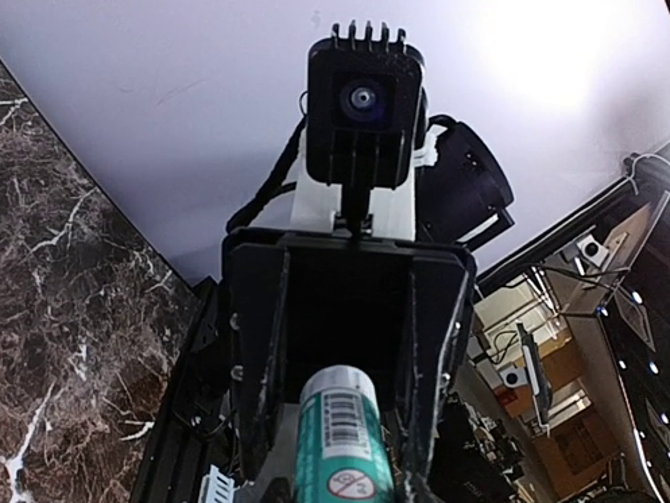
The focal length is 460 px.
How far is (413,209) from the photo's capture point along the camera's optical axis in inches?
9.52

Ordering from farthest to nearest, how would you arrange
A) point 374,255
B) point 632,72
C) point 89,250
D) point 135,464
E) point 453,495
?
point 453,495, point 632,72, point 89,250, point 135,464, point 374,255

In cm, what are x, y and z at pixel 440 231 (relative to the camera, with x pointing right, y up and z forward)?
(5.8, 1.1, 25.1)

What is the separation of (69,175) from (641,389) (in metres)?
6.16

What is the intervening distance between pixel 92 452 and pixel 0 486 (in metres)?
0.11

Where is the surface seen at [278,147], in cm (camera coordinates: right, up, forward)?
(-8.5, 15.5, 67.7)

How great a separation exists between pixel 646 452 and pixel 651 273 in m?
2.49

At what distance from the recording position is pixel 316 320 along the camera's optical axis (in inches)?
7.11

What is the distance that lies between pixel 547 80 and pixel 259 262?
0.66 metres

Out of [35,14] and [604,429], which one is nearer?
[35,14]

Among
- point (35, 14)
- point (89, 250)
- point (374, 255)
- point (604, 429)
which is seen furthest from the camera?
point (604, 429)

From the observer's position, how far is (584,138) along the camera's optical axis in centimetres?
68.0

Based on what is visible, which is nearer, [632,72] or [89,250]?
[89,250]

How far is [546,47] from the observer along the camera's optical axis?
619 millimetres

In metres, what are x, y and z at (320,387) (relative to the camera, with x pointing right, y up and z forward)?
(-0.004, -0.038, 0.126)

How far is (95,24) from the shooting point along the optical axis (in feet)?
1.90

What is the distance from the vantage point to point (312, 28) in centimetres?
60.5

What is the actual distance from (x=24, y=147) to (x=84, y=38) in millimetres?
212

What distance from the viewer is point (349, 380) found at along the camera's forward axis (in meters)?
0.13

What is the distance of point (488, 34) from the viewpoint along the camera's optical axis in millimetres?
612

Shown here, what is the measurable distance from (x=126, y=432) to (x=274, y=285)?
1.209 feet

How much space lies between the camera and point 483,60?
62.9cm

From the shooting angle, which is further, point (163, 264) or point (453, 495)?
point (453, 495)
